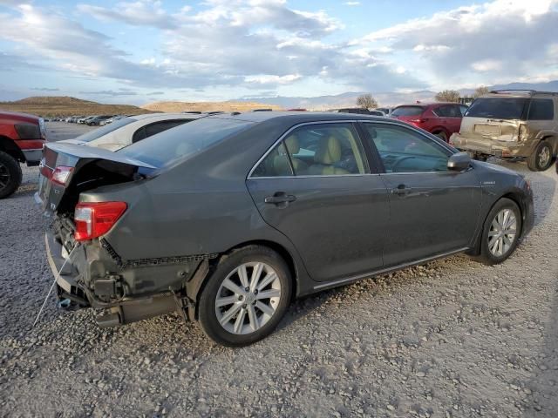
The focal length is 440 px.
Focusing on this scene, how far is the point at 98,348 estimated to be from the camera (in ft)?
9.98

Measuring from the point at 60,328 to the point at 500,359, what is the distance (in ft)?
10.3

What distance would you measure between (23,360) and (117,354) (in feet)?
1.92

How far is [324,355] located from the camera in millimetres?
3002

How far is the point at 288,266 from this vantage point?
10.5 ft

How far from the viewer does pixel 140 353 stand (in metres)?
3.00

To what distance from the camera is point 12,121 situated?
310 inches

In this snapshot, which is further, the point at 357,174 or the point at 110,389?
the point at 357,174

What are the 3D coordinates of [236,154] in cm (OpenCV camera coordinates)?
(-29, -38, 304)

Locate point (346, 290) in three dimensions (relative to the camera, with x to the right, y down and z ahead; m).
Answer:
(0.61, 0.74, 4.00)

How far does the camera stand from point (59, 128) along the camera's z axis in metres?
45.8

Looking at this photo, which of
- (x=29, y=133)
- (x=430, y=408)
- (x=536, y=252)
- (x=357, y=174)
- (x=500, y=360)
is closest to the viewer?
(x=430, y=408)

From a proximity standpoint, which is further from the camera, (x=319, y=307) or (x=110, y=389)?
(x=319, y=307)

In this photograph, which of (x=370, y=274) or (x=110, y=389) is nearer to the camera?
(x=110, y=389)

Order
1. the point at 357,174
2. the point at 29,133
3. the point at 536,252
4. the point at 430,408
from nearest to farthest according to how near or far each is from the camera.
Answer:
the point at 430,408
the point at 357,174
the point at 536,252
the point at 29,133

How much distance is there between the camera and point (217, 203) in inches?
112

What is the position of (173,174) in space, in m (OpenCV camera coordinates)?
(-0.67, -0.22, 2.79)

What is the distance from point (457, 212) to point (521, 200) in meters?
1.14

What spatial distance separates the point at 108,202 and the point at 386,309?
234 cm

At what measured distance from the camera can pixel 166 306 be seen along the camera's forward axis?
2846 mm

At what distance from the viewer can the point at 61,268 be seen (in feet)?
9.60

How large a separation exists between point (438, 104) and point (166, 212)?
13.0 metres

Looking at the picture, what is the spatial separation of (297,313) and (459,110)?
12998mm
